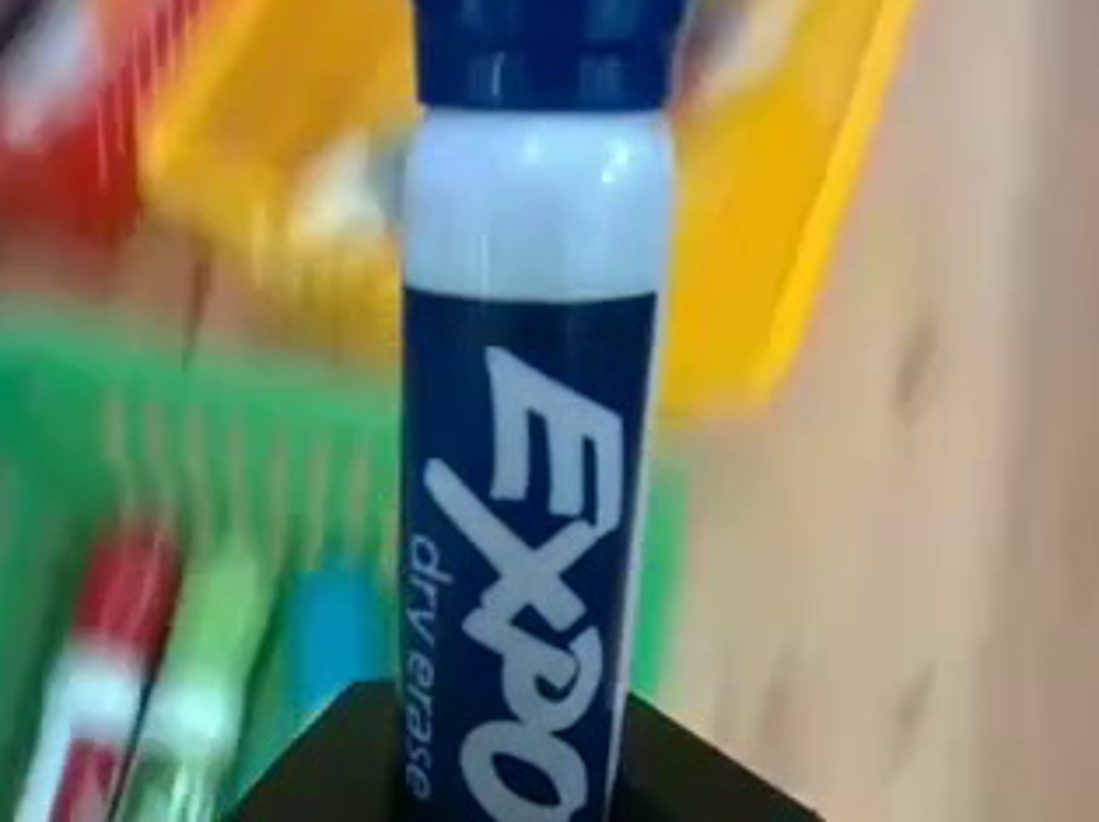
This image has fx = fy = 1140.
### Dragging the red-capped to the right in the image: toward the centre or away from the centre?
Toward the centre

### If this photo were printed as a transparency, would the red-capped appear on the left or right when viewed face-up?
Left

